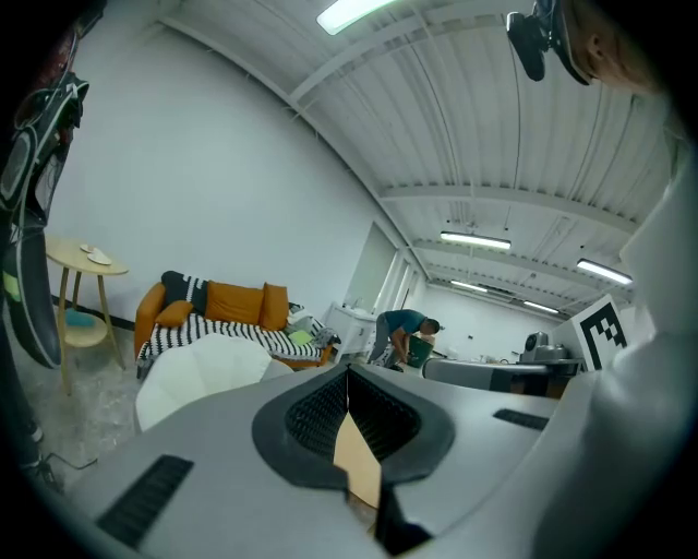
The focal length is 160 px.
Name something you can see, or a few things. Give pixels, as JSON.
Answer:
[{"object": "seat", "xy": [202, 366]}]

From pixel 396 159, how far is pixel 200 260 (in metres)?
2.582

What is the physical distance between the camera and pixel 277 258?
1.771m

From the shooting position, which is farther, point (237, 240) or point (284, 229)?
point (284, 229)

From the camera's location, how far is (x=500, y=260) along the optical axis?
2737 millimetres

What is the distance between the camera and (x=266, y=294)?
1.550m

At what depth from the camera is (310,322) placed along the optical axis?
6.137ft

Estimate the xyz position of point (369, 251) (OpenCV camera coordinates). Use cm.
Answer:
(39.5, -57.7, 319.0)

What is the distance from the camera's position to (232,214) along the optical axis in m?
1.316

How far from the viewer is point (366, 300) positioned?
138.59 inches

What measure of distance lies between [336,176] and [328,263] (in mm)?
1274

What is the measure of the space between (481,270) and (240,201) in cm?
541.5

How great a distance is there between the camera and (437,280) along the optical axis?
17.583 ft

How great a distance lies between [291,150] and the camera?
1.544 metres

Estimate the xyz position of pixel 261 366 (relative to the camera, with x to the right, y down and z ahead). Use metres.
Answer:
(-0.528, 0.514, 0.851)

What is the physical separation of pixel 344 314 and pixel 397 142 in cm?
244.1

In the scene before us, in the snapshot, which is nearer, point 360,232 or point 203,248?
point 203,248

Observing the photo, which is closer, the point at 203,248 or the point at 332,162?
the point at 203,248
